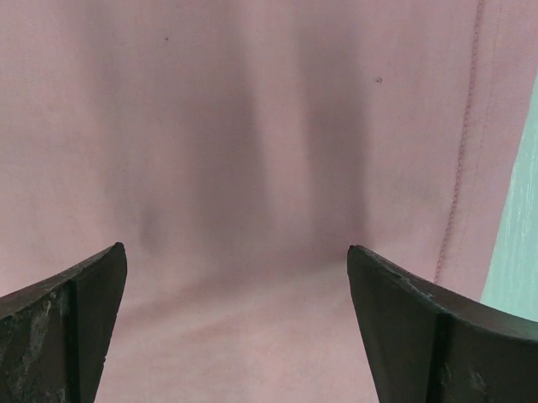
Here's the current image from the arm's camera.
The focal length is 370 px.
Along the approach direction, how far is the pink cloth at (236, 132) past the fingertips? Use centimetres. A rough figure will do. 3
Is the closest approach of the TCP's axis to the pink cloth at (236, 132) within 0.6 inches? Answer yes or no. no
